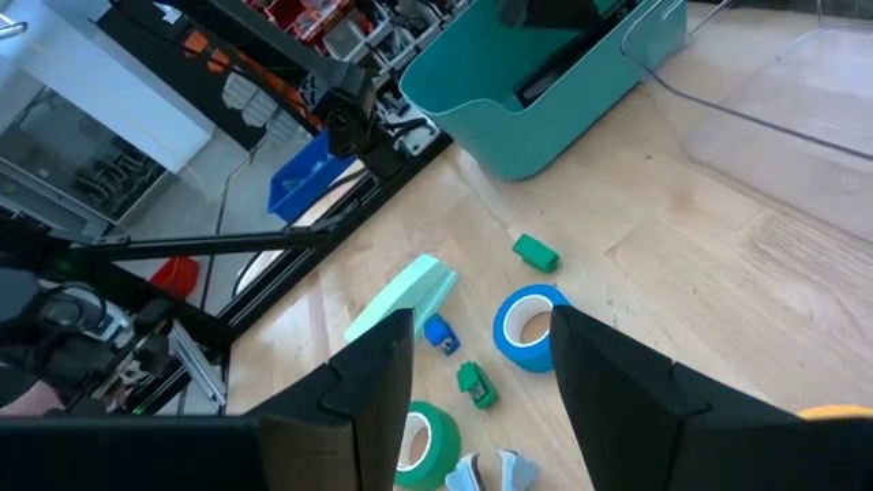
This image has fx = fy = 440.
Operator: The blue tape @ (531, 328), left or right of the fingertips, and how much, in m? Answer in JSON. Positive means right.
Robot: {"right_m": 0.061}
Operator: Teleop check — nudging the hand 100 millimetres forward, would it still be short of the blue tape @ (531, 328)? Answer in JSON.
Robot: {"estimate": true}
